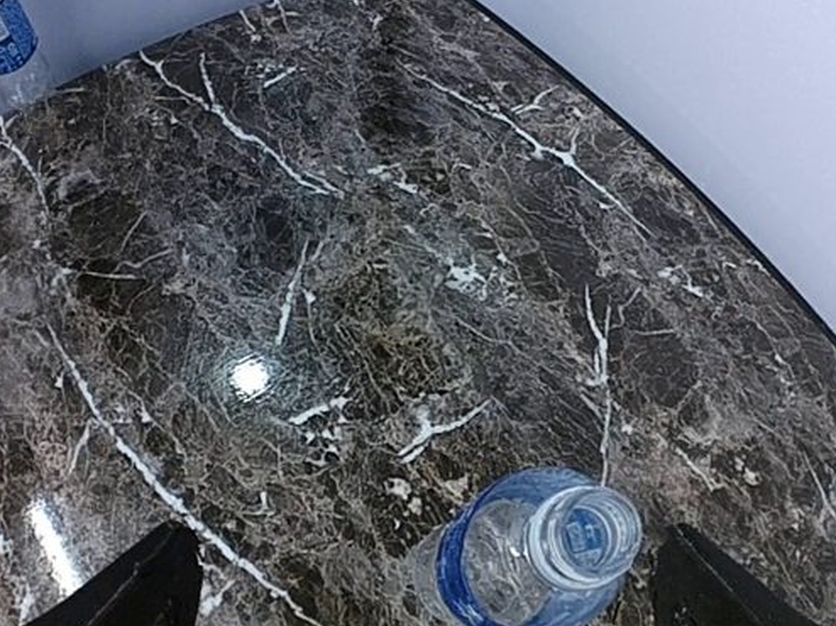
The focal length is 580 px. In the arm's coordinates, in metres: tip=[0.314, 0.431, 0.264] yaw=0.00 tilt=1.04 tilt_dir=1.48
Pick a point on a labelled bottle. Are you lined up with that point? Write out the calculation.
Labelled bottle: pixel (533, 559)
Spot straight below the gripper: (368, 593)
Gap right in the image ≈ 0.040 m
Gap up in the image ≈ 0.005 m
Image right, in the arm's axes = (cos(yaw), sin(yaw)) = (cos(0.00), sin(0.00)) = (1.000, 0.000)
Image up, in the arm's axes = (-sin(yaw), cos(yaw)) = (0.000, 1.000)
Move = gap right · image right + gap up · image up = 0.040 · (1.000, 0.000) + 0.005 · (0.000, 1.000) = (0.040, 0.005) m
Goal = tip + move = (0.314, 0.431) + (0.040, 0.005) = (0.354, 0.436) m
Length of the move = √(0.040² + 0.005²) = 0.040 m
Lined up (within 0.02 m)? 0.040 ≥ 0.02, so no
